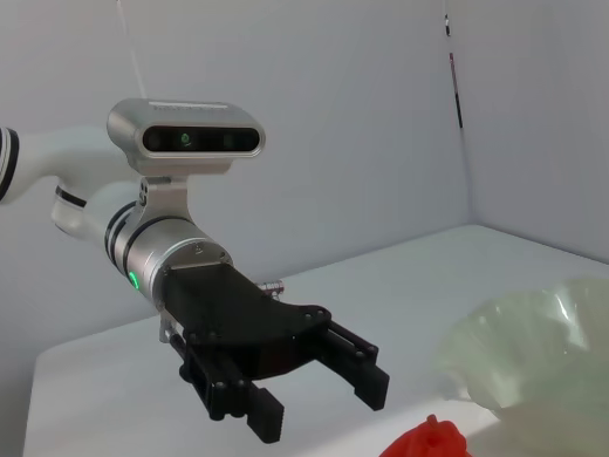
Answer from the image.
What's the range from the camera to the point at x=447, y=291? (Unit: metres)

The depth is 0.768 metres.

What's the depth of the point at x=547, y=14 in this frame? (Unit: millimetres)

The camera is 748 millimetres from the point at x=547, y=14.

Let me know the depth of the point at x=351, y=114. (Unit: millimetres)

Looks like 920 millimetres.

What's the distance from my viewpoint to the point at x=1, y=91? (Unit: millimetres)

Depth: 799 millimetres.

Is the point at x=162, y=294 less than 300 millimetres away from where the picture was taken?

no

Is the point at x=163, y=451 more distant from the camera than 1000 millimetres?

no

